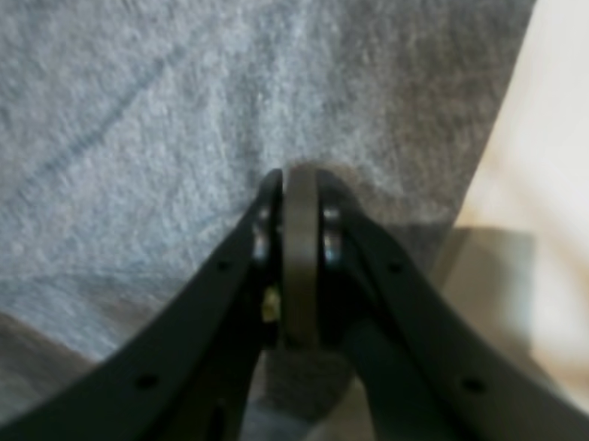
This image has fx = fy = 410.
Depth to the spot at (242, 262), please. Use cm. 8.5 cm
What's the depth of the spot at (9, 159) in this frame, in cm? 13.8 cm
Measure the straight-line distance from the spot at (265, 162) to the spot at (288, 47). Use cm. 3.1 cm
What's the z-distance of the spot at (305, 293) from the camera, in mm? 92 mm
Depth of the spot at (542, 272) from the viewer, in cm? 10.0 cm
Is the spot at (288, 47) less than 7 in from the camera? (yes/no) yes
